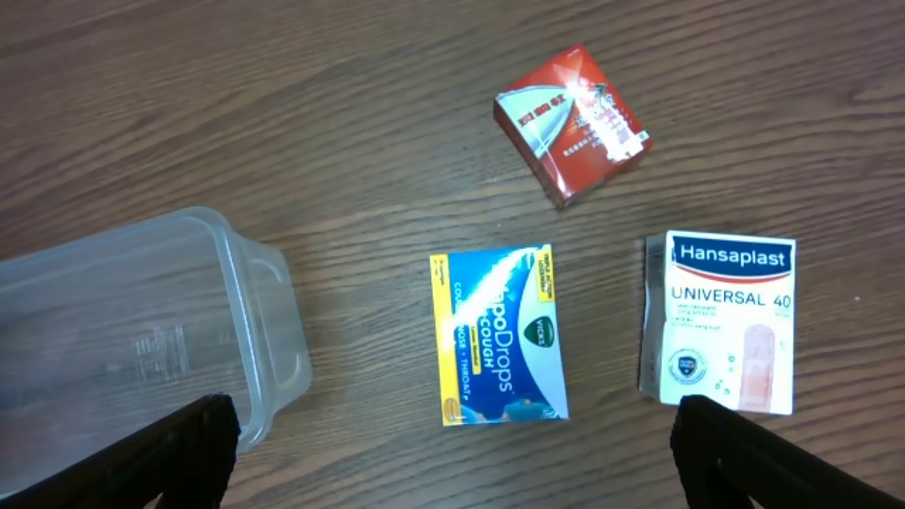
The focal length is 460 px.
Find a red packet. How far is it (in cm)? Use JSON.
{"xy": [573, 123], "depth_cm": 30.8}
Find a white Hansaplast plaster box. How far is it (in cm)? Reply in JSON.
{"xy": [717, 323], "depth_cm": 27.7}
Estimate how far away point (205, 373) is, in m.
0.340
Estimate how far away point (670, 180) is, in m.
0.328
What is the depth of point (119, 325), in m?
0.350
